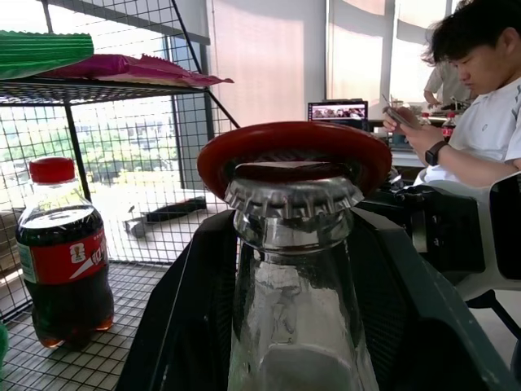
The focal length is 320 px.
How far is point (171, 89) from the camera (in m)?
0.263
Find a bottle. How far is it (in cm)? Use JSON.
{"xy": [60, 235], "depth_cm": 24.0}
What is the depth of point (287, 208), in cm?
7.2
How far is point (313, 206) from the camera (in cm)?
7.2
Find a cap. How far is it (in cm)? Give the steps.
Pixel: (50, 170)
Endpoints: (52, 156), (52, 183)
Span in the image = 183 - 156 = 27 px
Physical span ~ 2.1 cm
Depth = focal length * physical span / span in the image = 320 * 2.1 / 27 = 24.9 cm
